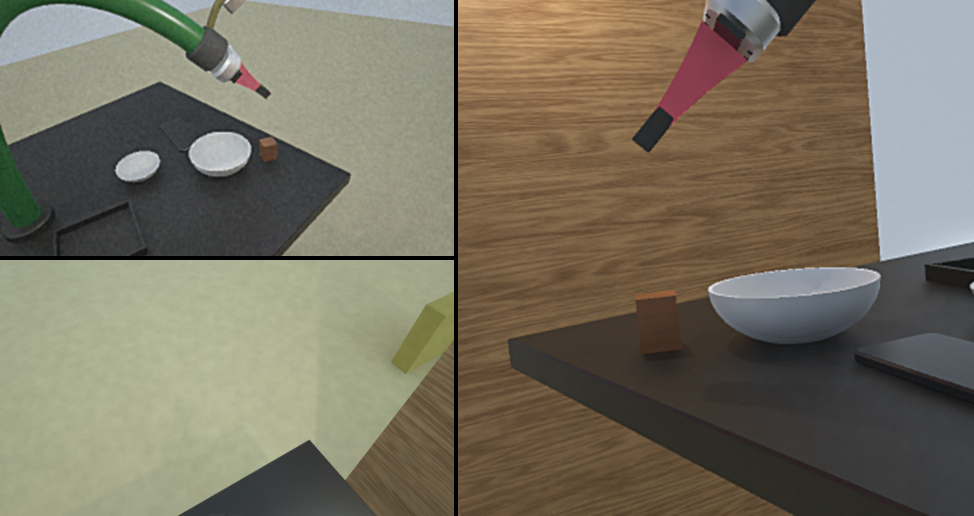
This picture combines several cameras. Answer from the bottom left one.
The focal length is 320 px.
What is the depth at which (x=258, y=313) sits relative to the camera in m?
1.923

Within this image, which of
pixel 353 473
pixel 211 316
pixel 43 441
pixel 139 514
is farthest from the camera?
pixel 211 316

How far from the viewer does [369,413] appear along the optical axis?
147.2 centimetres

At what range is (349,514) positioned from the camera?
13.24 inches

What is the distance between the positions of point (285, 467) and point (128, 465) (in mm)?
1040

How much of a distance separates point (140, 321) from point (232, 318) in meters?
0.532

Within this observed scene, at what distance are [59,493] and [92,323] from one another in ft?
3.302

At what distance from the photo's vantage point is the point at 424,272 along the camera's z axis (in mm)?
2285

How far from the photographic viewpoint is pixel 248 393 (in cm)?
152.7

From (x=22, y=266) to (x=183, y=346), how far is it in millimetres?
1404

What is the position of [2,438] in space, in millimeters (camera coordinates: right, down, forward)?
(-944, 214, 1331)

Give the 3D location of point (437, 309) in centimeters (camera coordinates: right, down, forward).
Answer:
(90.9, -34.2, 137.6)

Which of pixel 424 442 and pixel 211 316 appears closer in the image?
pixel 424 442

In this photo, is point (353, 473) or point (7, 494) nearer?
point (353, 473)

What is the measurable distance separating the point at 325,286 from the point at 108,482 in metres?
1.786

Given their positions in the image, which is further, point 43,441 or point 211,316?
point 211,316

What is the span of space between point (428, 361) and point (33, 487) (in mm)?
1952

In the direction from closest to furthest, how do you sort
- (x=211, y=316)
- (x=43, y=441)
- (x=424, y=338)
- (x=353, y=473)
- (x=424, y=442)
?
(x=424, y=442) → (x=353, y=473) → (x=43, y=441) → (x=424, y=338) → (x=211, y=316)

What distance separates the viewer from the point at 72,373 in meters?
1.577

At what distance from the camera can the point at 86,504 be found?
117.1 cm

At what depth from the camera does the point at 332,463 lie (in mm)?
1306

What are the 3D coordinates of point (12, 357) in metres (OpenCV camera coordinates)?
(-1.105, -0.156, 1.631)

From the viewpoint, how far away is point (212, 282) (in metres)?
2.123
